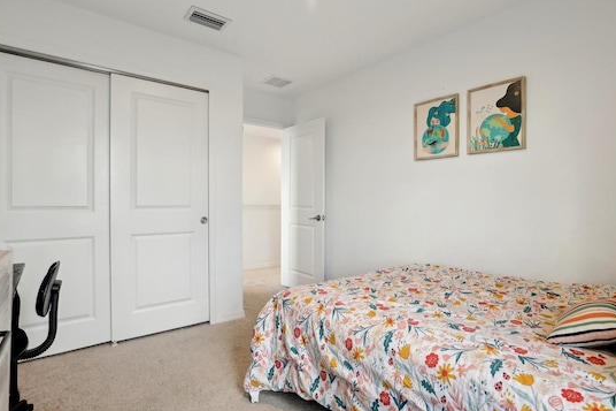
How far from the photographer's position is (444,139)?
2.70 meters

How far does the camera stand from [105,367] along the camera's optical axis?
218cm

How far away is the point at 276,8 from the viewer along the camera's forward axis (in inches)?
93.5

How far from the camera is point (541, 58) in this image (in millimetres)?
2157

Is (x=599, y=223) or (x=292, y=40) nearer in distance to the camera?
(x=599, y=223)

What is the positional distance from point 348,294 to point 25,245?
7.11 feet

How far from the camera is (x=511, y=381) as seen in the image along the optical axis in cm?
95

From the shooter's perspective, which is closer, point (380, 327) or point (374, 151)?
point (380, 327)

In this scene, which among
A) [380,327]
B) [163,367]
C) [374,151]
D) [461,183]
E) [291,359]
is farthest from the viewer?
[374,151]

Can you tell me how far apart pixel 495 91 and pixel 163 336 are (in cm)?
317

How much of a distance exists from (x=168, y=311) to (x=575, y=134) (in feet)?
10.6

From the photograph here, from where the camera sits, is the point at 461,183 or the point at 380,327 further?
the point at 461,183

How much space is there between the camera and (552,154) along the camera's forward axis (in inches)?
83.1

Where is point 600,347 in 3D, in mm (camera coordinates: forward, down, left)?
(1135, 501, -1038)

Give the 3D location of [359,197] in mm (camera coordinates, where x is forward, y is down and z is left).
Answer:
(3469, -85, -544)

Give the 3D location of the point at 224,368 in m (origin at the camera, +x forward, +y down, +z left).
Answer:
(2.14, 1.05, 0.53)

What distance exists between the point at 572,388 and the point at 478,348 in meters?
0.28

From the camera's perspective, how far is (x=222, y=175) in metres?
3.01

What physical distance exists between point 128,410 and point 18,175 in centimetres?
167

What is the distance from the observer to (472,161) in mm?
2528

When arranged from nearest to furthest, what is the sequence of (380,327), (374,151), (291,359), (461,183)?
(380,327) < (291,359) < (461,183) < (374,151)

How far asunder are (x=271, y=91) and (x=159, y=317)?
2778 mm

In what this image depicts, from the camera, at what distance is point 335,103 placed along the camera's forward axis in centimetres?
375
